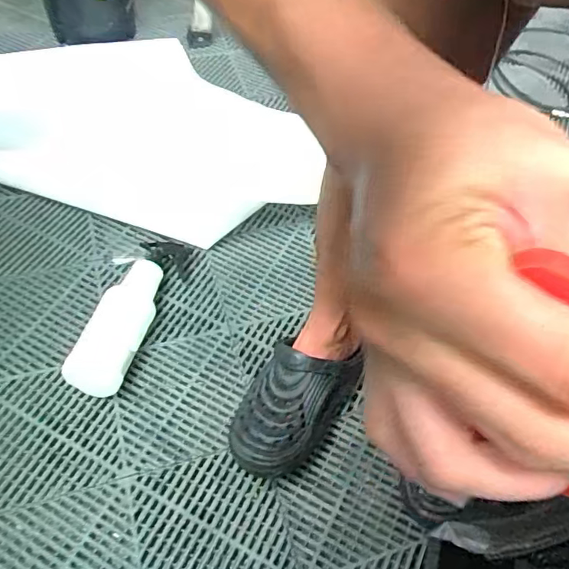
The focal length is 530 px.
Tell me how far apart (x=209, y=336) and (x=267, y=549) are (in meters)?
0.344

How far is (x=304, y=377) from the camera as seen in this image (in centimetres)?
75.9

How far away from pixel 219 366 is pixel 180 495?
205 mm

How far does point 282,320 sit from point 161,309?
20.8 cm

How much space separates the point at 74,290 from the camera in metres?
0.939

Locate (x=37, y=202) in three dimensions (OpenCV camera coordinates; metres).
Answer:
(-0.504, -0.168, 1.083)

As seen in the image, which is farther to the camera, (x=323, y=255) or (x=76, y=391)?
(x=76, y=391)

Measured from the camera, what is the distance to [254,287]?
3.126 ft

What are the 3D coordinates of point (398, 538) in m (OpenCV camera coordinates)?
(0.158, 0.352, 0.737)

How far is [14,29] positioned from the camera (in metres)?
1.317

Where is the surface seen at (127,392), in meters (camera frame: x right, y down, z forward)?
(-0.243, 0.167, 0.820)

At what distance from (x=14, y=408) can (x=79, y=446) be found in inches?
5.06

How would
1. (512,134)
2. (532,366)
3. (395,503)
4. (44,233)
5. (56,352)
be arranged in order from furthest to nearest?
(44,233)
(56,352)
(395,503)
(512,134)
(532,366)

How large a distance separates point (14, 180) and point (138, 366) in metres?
0.568

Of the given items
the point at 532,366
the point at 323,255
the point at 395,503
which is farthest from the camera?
the point at 395,503

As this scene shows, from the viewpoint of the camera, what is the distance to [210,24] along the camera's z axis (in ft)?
4.428

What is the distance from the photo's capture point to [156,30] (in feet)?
4.832

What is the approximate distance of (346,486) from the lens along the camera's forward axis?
2.557 feet

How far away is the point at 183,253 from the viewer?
97.1 centimetres

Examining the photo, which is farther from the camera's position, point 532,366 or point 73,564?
point 73,564

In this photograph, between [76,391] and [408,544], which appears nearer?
[408,544]

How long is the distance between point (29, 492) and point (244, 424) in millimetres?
314

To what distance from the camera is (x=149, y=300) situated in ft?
2.934
